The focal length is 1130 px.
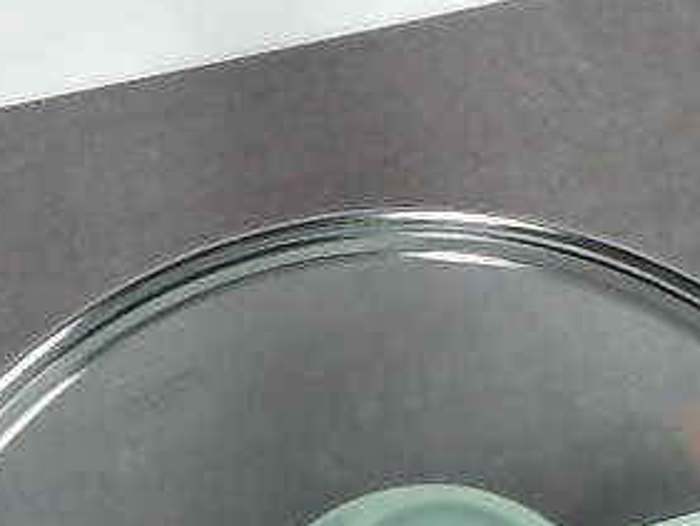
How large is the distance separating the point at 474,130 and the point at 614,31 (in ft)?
0.32

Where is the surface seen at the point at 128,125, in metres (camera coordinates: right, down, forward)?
(-0.106, -0.066, 0.564)

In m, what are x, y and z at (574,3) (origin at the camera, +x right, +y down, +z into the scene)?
(0.117, -0.135, 0.590)

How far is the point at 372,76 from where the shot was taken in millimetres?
572

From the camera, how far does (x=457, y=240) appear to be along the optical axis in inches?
7.42

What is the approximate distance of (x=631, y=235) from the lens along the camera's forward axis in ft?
1.67

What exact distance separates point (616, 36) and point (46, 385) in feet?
1.50

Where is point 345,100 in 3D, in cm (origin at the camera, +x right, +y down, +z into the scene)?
(-0.2, -8.0, 56.5)

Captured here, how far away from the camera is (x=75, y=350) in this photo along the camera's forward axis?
0.596 feet

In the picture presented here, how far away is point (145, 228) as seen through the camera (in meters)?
0.53

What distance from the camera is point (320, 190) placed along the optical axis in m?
0.54

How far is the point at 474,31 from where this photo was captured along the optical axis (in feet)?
1.92

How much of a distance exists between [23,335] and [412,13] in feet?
0.82

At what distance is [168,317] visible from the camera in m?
0.18

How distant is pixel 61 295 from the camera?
0.51 metres

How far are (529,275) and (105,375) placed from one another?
0.07 metres
